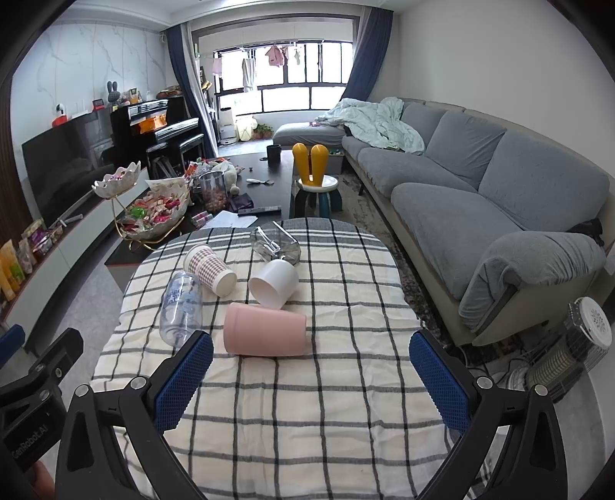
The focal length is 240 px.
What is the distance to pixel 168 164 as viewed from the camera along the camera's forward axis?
2.063m

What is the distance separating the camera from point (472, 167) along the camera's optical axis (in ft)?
3.793

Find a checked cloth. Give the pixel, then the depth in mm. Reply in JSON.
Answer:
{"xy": [308, 404], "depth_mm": 268}

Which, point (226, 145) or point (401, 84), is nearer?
point (401, 84)

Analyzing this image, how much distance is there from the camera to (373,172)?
52.10 inches

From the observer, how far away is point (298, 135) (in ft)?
7.294

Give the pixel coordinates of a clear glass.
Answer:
(275,244)

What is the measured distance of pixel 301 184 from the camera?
1420 millimetres

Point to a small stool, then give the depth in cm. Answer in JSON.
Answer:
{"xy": [317, 189], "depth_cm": 139.8}

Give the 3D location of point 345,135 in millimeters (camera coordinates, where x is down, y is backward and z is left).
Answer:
(-1307, -2122, -345)

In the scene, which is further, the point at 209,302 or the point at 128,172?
the point at 128,172

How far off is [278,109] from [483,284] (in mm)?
4748

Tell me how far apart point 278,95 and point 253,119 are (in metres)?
0.690

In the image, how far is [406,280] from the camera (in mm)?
1118

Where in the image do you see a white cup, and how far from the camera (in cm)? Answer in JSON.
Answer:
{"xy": [274, 283], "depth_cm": 35.5}

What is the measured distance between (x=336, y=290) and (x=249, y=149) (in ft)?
12.128

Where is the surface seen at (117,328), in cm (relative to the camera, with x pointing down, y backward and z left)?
(12.5, -33.6, 37.9)

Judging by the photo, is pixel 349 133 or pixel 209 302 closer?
pixel 209 302

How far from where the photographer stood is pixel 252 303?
0.402m

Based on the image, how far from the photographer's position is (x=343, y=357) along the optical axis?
32.0 cm

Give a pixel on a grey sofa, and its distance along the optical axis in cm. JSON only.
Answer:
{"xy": [481, 200], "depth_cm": 97.7}

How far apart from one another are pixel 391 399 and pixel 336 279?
241 mm

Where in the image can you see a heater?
(577,346)
